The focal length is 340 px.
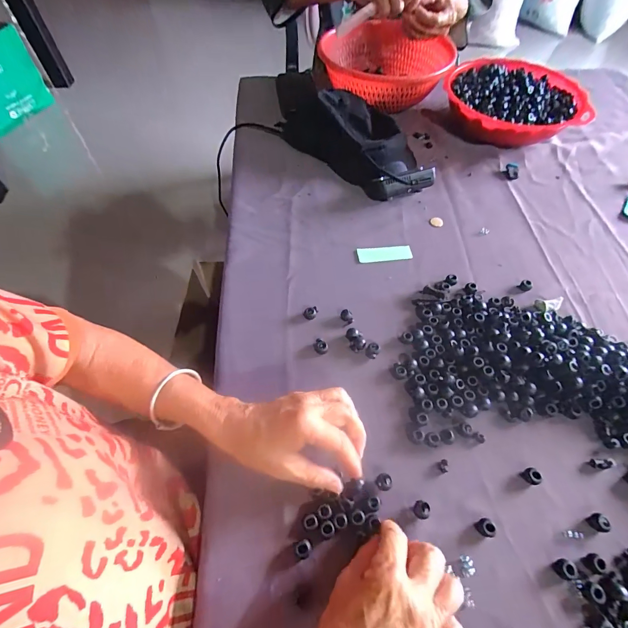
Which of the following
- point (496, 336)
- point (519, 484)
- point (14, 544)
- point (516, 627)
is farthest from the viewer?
point (496, 336)

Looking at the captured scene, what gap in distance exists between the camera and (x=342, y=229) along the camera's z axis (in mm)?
527

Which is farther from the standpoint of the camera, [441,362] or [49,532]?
[441,362]

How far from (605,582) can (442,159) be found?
1.979ft

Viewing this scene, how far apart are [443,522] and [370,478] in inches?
2.98

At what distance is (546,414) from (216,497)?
0.35 meters

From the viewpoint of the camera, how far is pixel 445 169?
59.6cm

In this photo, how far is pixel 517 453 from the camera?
0.35 metres

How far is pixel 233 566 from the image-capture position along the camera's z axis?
1.009 feet

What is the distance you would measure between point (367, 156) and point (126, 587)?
1.874ft

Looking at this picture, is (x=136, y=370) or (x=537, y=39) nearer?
(x=136, y=370)

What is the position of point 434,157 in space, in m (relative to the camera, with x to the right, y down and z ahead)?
(0.220, -0.286, 0.619)

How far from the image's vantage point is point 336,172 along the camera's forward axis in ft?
1.95

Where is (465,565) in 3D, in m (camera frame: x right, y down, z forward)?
(0.134, 0.221, 0.302)

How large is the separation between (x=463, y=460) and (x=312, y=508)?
0.16 m

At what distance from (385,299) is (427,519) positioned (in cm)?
25.5

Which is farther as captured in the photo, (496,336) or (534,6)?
(534,6)

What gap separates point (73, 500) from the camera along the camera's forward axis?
0.22 meters

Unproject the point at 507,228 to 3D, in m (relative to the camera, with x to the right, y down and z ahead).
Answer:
(0.297, -0.132, 0.523)

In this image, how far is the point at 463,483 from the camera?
34.0 cm

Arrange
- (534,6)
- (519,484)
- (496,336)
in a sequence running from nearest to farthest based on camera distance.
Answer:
(519,484), (496,336), (534,6)

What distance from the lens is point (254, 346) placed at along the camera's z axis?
42.0 cm

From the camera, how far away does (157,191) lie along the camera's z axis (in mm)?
1457
